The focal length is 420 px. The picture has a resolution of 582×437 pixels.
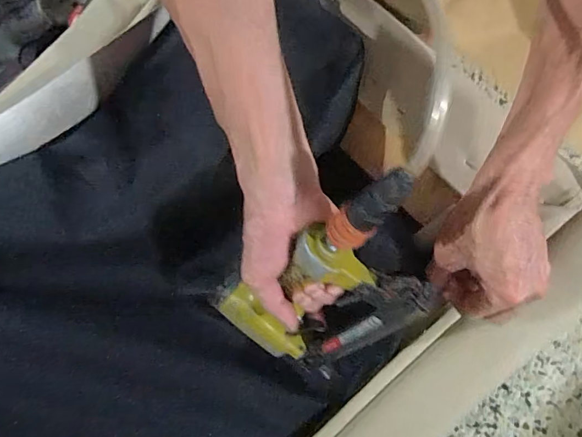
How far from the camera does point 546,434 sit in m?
0.921

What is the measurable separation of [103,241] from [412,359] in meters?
0.352

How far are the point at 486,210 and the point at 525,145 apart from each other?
0.052 m

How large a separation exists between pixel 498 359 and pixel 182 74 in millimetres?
444

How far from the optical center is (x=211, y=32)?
0.297m

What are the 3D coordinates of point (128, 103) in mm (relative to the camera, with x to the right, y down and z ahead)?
(-190, -135, 504)

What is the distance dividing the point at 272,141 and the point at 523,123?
177mm

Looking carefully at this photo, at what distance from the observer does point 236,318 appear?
0.405 metres

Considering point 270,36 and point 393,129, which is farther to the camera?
point 393,129

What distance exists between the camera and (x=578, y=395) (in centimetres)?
93.6

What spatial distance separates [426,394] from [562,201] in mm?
217

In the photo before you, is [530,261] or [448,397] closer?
[530,261]

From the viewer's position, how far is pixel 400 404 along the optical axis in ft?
1.329

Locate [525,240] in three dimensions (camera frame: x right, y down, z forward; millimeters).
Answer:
(172, 16, 302)

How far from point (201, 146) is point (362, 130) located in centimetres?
19.0

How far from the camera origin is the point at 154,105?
50.0cm

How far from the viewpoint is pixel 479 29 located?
4.230ft

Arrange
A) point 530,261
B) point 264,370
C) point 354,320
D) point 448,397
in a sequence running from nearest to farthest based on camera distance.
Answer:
point 530,261 < point 354,320 < point 448,397 < point 264,370

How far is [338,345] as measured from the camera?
1.246 feet

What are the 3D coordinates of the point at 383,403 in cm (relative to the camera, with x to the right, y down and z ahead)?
(9.1, 18.1, 40.9)

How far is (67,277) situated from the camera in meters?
0.473

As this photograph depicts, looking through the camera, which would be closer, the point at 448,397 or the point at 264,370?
the point at 448,397

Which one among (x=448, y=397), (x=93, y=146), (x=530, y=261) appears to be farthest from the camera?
(x=93, y=146)
